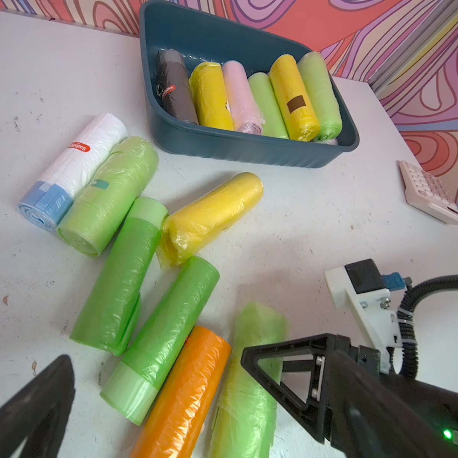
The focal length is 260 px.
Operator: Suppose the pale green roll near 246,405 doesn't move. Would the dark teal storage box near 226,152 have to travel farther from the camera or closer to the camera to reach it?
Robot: closer
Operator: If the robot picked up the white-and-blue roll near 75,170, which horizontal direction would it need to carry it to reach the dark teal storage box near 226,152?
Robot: right
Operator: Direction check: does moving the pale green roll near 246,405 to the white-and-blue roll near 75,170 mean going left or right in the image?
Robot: left
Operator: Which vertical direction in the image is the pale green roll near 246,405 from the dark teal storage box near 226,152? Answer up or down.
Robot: down
